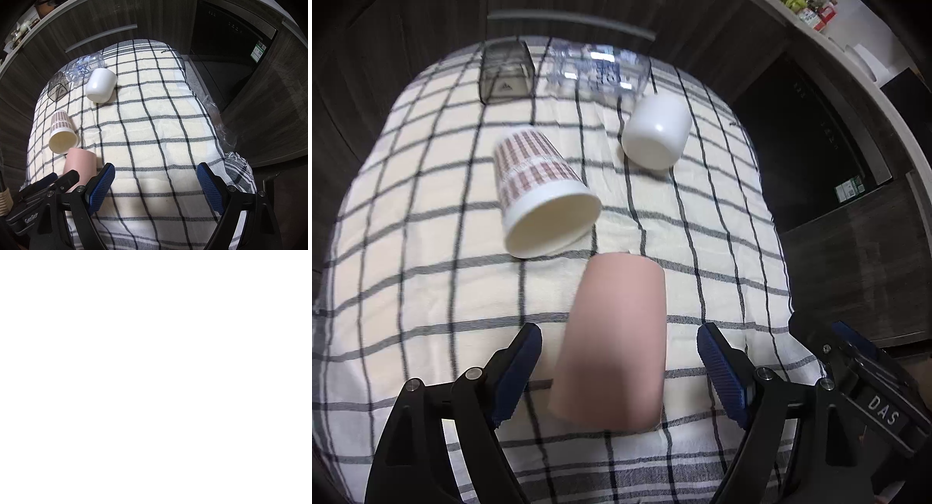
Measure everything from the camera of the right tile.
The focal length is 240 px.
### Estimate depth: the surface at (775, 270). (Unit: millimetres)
Roughly 275 millimetres.

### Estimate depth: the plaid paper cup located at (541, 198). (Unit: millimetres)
Roughly 127 millimetres.

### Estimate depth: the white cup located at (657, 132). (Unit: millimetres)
Roughly 193 millimetres.

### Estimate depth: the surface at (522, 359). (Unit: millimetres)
Roughly 86 millimetres.

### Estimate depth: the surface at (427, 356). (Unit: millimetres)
Roughly 133 millimetres.

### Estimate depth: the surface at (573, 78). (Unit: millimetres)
Roughly 218 millimetres.

